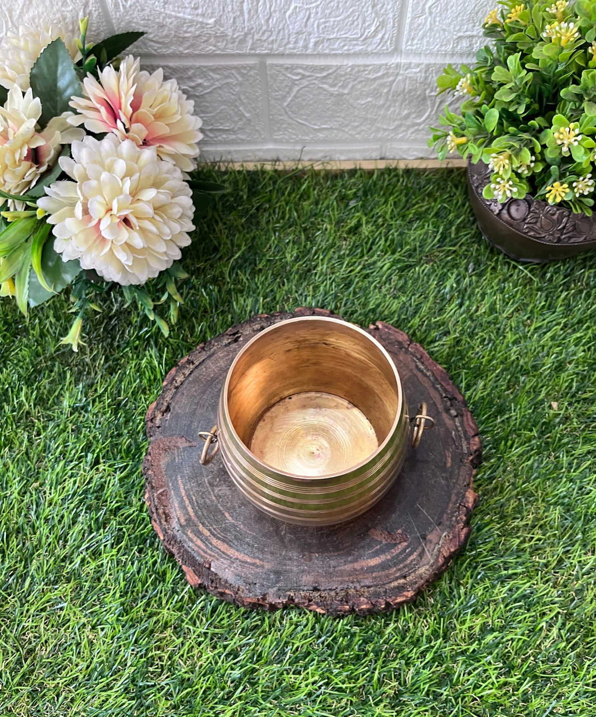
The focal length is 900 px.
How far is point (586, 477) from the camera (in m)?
0.602
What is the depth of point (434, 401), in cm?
58.8
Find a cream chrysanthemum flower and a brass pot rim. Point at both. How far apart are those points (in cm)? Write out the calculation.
Cream chrysanthemum flower: at (119, 210), depth ≈ 54.6 cm
Brass pot rim: at (334, 322), depth ≈ 53.7 cm
Difference across the image ≈ 14.7 cm
Depth difference = 54.6 - 53.7 = 0.9 cm
Straight-line distance = sqrt(difference across the image^2 + depth difference^2) = sqrt(14.7^2 + 0.9^2) = 14.7 cm
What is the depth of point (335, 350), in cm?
56.2
